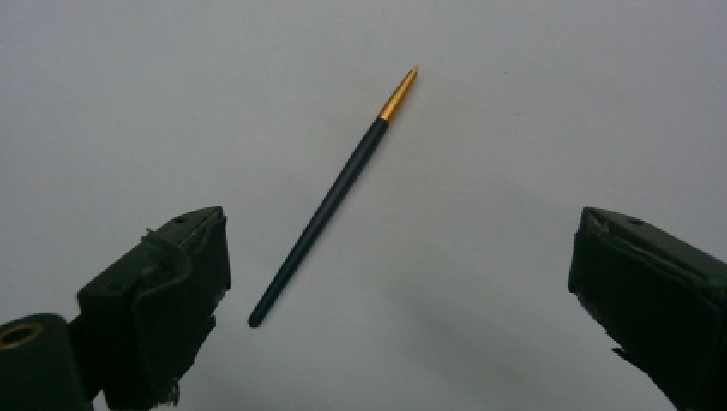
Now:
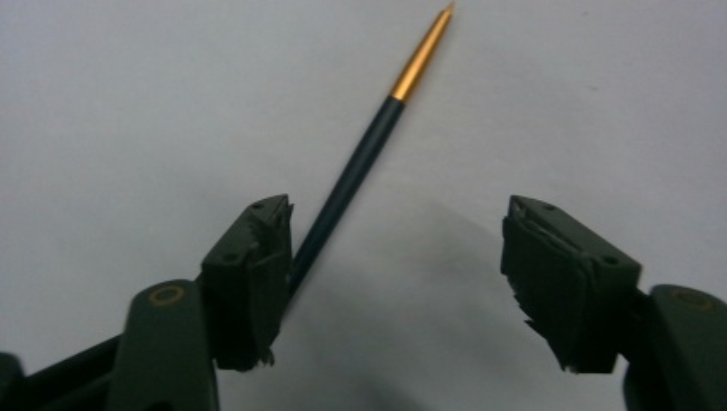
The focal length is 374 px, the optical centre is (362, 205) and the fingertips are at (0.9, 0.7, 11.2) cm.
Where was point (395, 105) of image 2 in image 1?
[381, 124]
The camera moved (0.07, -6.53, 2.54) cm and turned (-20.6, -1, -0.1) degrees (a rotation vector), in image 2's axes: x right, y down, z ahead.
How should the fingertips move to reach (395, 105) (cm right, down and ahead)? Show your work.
In image 1: (381, 124)
Lens distortion: small
With the camera's turn undone = (381, 124) rotated by (20.6, 1, 0.1) degrees = (392, -36)
Disparity in y = -36 - 105 = -141 px
Pixels from centre = -36 - 205 = -241 px
Depth = (focal length * move down - pixels from centre * move ahead) / disparity = (374 * (-6.53) - (-241) * 2.54) / (-141) = (-2442.22 - (-612.14)) / (-141) = -1830.08 / (-141) = 13.0 cm
Right of the camera = (x - centre x) * depth / focal length = (395 - 362) * 13.0 / 374 = 1.1 cm
Down from the camera = (y - centre y) * depth / focal length = (105 - 205) * 13.0 / 374 = -3.5 cm
Offset = (right, down, depth) - fingertips = (1.1, -3.5, 13.0) - (0.9, 0.7, 11.2) = (0.2, -4.2, 1.8) cm
Between the fingers? no
